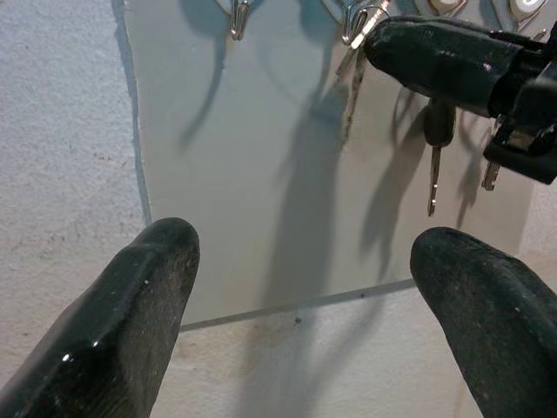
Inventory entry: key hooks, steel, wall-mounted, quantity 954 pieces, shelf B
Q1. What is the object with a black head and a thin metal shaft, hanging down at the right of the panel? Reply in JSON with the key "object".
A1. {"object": "key"}

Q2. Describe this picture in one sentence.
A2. Black gripper fingers reach toward keys hanging along the top of a smooth grey panel on a rough, pale wall.

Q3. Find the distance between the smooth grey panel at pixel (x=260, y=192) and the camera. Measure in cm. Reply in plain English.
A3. The smooth grey panel at pixel (x=260, y=192) appears at a camera distance of 20.9 centimeters.

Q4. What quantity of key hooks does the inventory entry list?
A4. The entry lists 954 pieces.

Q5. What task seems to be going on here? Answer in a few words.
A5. Picking or hanging up keys

